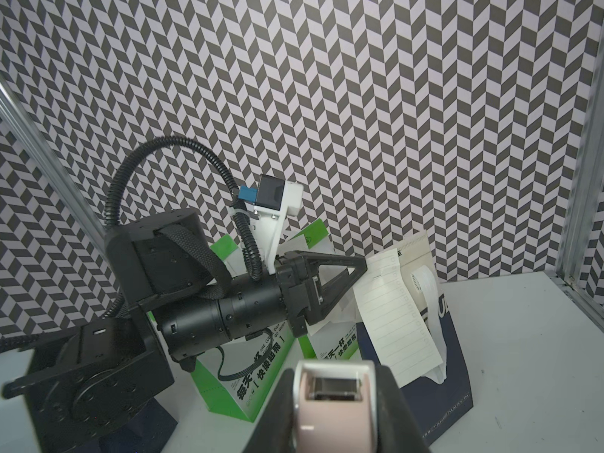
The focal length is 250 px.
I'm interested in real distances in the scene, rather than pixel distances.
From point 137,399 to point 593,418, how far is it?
0.545 meters

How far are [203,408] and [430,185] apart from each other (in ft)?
2.020

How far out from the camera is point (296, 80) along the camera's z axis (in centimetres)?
47.7

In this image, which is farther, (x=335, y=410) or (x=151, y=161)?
(x=151, y=161)

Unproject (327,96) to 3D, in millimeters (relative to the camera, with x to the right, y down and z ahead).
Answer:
(52, -225, 477)

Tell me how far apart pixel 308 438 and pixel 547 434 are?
1.509ft

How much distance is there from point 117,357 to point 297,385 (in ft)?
0.589

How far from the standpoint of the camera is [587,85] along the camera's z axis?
1.254ft

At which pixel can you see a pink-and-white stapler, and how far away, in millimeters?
(334, 396), 74 millimeters

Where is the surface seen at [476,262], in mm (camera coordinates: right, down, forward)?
(407, 78, 553)

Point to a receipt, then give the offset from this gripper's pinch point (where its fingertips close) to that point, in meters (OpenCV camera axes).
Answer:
[394, 322], offset (0.095, 0.045, 0.177)

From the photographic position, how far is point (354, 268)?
0.273 m

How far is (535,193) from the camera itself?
1.533 feet

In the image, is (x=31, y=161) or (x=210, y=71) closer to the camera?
(x=210, y=71)

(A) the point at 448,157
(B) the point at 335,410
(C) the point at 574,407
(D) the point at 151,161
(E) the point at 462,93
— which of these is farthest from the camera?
(D) the point at 151,161

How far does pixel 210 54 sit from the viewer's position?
490 millimetres

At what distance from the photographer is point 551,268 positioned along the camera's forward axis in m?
0.516

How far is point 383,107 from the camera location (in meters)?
0.466

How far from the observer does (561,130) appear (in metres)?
0.417
